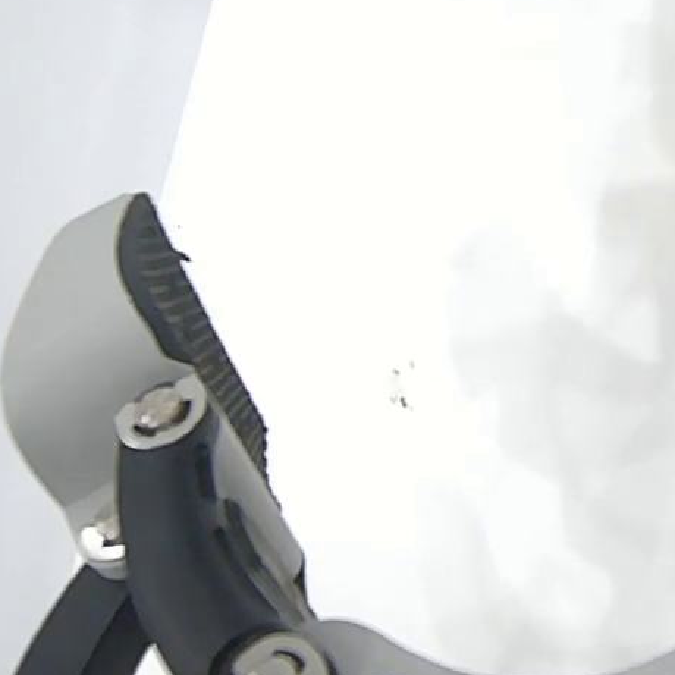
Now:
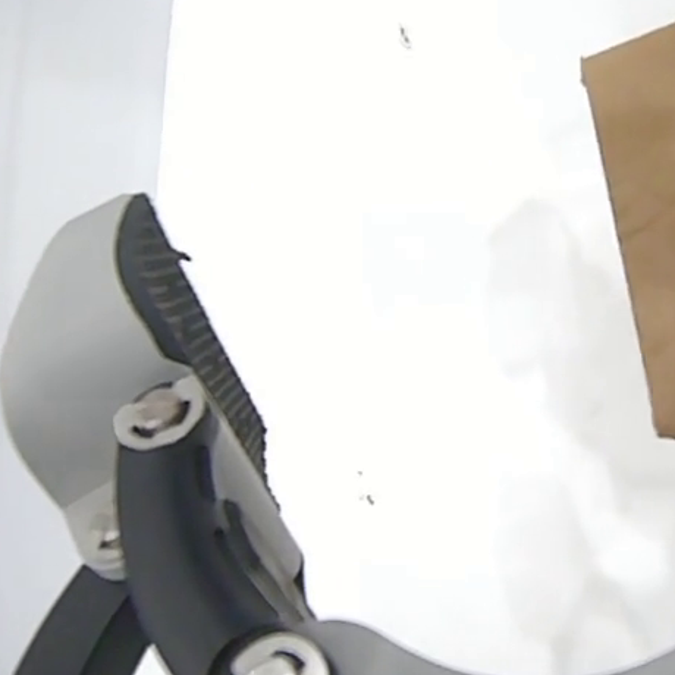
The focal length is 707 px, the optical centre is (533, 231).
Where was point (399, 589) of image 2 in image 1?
[419, 500]
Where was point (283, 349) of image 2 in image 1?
[324, 233]
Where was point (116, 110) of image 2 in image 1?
out of view
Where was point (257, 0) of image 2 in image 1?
out of view
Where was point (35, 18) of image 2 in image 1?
out of view
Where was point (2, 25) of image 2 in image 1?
out of view
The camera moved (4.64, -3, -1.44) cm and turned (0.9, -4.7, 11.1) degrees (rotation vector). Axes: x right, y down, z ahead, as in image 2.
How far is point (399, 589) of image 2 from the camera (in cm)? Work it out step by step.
Match in image 1: (419, 500)
Lens distortion: small
Without the rotation = (419, 500) rotated by (-0.9, 4.7, -11.1) degrees = (532, 522)
Shift in x = 532 - 399 = 133 px
Pixels from centre = 532 - 533 = -1 px
Depth = (focal length × move right - pixels from centre × move ahead) / shift = (707 × 4.64 - (-1) × (-1.44)) / 133 = (3280.48 - 1.44) / 133 = 3279.04 / 133 = 24.7 cm
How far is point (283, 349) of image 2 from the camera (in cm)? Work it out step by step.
Match in image 1: (324, 233)
Lens distortion: small
Without the rotation = (324, 233) rotated by (-0.9, 4.7, -11.1) degrees = (390, 278)
Shift in x = 390 - 283 = 107 px
Pixels from centre = 390 - 533 = -143 px
Depth = (focal length × move right - pixels from centre × move ahead) / shift = (707 × 4.64 - (-143) × (-1.44)) / 107 = (3280.48 - 205.92) / 107 = 3074.56 / 107 = 28.7 cm
